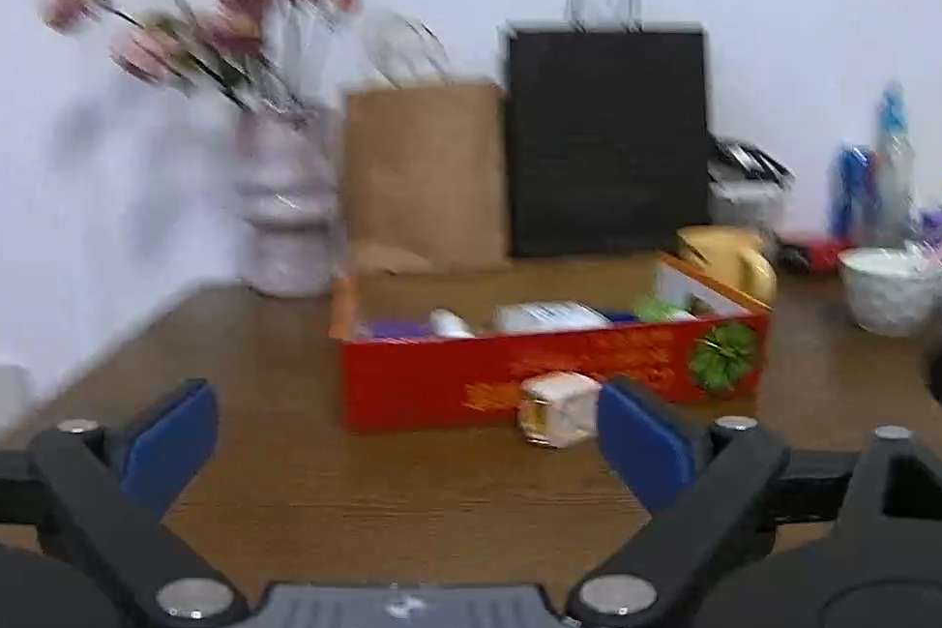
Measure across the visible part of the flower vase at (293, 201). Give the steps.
True span ≈ 11.8 cm
Edge pixels: (241, 201), (337, 201)
Apparent span = 337 − 241 = 96 px
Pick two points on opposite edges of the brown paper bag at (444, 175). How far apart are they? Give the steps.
True span ≈ 20.6 cm
Edge pixels: (343, 181), (504, 173)
Apparent span = √((504 − 343)² + (181 − 173)²) = 161 px
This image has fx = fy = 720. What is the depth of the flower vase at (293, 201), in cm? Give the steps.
Depth = focal length × true span ÷ apparent span = 720 × 11.8 ÷ 96 = 88.5 cm
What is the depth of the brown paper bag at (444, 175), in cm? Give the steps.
Depth = focal length × true span ÷ apparent span = 720 × 20.6 ÷ 161 = 92.1 cm
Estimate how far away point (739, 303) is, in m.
0.54
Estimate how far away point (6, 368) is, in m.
1.05
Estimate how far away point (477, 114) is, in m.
0.89
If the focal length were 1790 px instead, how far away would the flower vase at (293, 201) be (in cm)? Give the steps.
Depth = focal length × true span ÷ apparent span = 1790 × 11.8 ÷ 96 = 220.0 cm
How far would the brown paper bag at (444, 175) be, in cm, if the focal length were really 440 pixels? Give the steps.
Depth = focal length × true span ÷ apparent span = 440 × 20.6 ÷ 161 = 56.3 cm
